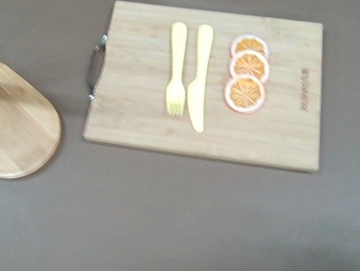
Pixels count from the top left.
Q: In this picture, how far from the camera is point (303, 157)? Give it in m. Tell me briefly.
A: The depth of point (303, 157) is 0.513 metres.
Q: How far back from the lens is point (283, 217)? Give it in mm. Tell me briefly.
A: Point (283, 217) has a depth from the camera of 495 millimetres.
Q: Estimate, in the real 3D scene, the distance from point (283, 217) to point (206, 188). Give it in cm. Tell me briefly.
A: The vector from point (283, 217) to point (206, 188) has a length of 11.0 centimetres.
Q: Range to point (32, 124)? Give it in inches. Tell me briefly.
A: The z-distance from the camera to point (32, 124) is 20.8 inches.
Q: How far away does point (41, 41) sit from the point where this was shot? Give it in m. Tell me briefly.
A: Point (41, 41) appears at a camera distance of 0.589 metres.
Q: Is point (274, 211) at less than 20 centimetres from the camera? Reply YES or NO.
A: NO
